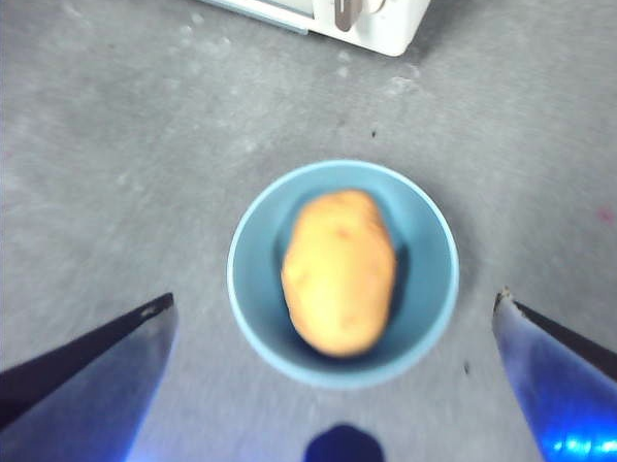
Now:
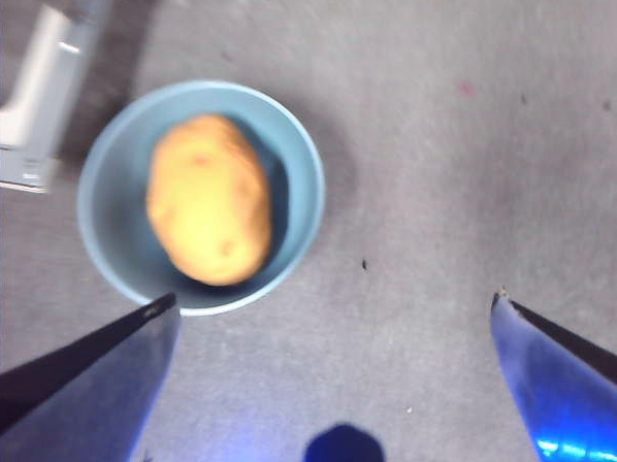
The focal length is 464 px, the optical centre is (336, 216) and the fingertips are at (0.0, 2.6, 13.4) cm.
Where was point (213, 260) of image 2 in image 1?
[330, 331]
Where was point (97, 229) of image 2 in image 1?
[236, 277]
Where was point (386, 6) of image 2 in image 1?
[537, 118]
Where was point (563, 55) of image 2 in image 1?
out of view
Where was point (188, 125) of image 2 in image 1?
[338, 198]
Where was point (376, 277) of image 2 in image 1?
[476, 385]
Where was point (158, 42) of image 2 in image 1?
[315, 108]
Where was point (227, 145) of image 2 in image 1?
[369, 225]
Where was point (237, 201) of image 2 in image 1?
[367, 280]
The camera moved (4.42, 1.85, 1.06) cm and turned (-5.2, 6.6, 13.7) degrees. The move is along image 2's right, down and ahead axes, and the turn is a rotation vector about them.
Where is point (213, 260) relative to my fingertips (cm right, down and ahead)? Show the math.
Same point in image 1: (330, 331)
Lens distortion: small
With the camera's turn undone = (330, 331) rotated by (5.2, -6.6, -13.7) degrees = (299, 292)
Disparity in x = 299 − 213 = 86 px
Pixels from centre = 299 − 336 = -37 px
Depth = (focal length × move right − pixels from centre × move ahead) / disparity = (464 × 4.42 − (-37) × 1.06) / 86 = (2050.88 − (-39.22)) / 86 = 2090.1 / 86 = 24.3 cm
Right of the camera = (x − centre x) × depth / focal length = (213 − 336) × 24.3 / 464 = -6.4 cm
Down from the camera = (y − centre y) × depth / focal length = (260 − 216) × 24.3 / 464 = 2.3 cm
Offset = (right, down, depth) − fingertips = (-6.4, 2.3, 24.3) − (0.0, 2.6, 13.4) = (-6.4, -0.3, 10.9) cm
If I closed now, would that point be between the fingertips? no
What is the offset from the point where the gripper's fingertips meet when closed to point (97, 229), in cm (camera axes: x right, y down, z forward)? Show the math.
Same point in image 1: (236, 277)
Lens distortion: small
With the camera's turn undone = (236, 277) rotated by (5.2, -6.6, -13.7) degrees = (193, 265)
Disparity in x = 193 − 97 = 96 px
Pixels from centre = 193 − 336 = -143 px
Depth = (focal length × move right − pixels from centre × move ahead) / disparity = (464 × 4.42 − (-143) × 1.06) / 96 = (2050.88 − (-151.58)) / 96 = 2202.46 / 96 = 22.9 cm
Right of the camera = (x − centre x) × depth / focal length = (97 − 336) × 22.9 / 464 = -11.8 cm
Down from the camera = (y − centre y) × depth / focal length = (229 − 216) × 22.9 / 464 = 0.6 cm
Offset = (right, down, depth) − fingertips = (-11.8, 0.6, 22.9) − (0.0, 2.6, 13.4) = (-11.8, -2.0, 9.5) cm
If I closed now, would that point be between the fingertips? no
